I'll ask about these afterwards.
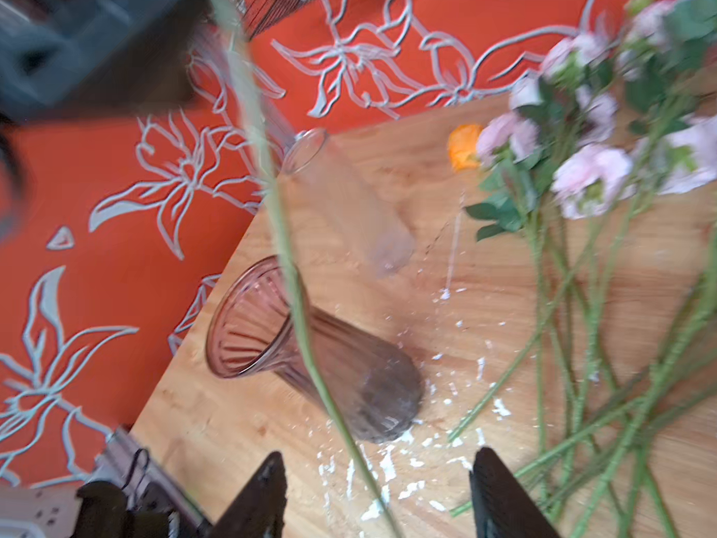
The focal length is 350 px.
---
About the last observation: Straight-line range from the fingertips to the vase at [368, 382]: 239 millimetres.
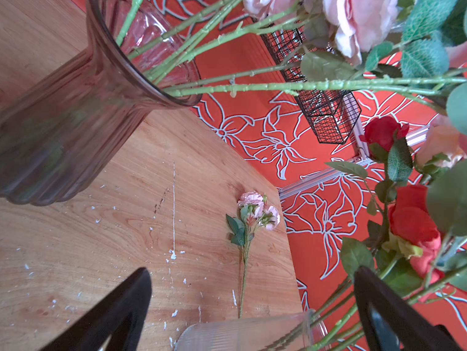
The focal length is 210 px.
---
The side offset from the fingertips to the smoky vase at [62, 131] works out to 156 millimetres left.
